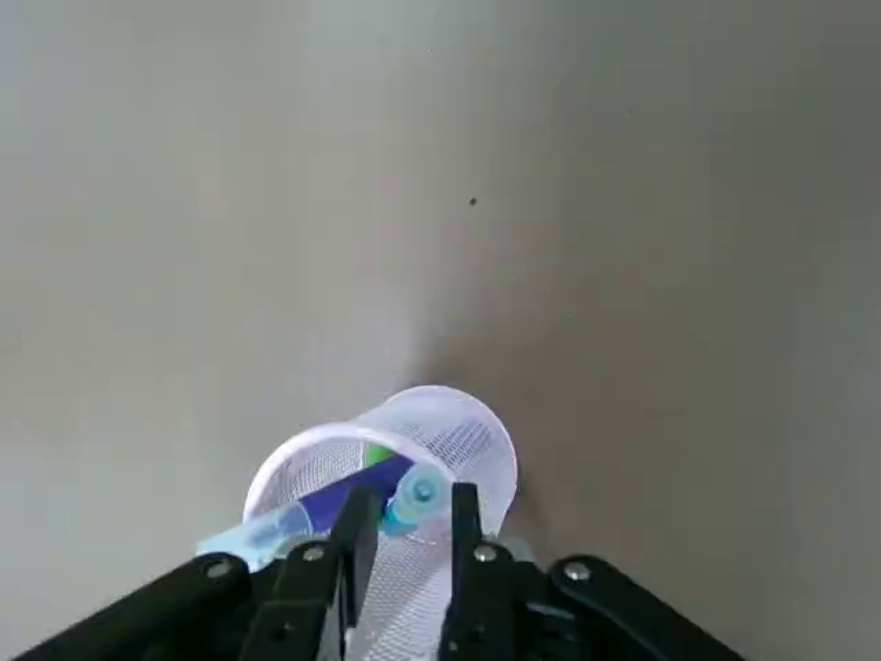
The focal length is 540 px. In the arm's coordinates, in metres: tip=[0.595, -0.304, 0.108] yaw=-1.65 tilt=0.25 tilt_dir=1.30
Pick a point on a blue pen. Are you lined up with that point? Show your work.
Blue pen: at (409, 495)
Spot straight below the gripper: (430, 491)
Offset right in the picture ≈ -0.007 m
Offset up in the picture ≈ -0.002 m
Picture right, in the arm's axes = (cos(yaw), sin(yaw)) = (cos(-1.65), sin(-1.65)) = (-0.079, -0.997)
Picture up, in the arm's axes = (-sin(yaw), cos(yaw)) = (0.997, -0.079)
Move = offset right · picture right + offset up · picture up = -0.007 · (-0.079, -0.997) + (-0.002) · (0.997, -0.079) = (-0.001, 0.007) m
New position = tip + move = (0.595, -0.304) + (-0.001, 0.007) = (0.594, -0.297) m
Length of the move = √((-0.001)² + 0.007²) = 0.007 m
Lined up (within 0.02 m)? 0.007 < 0.02, so yes
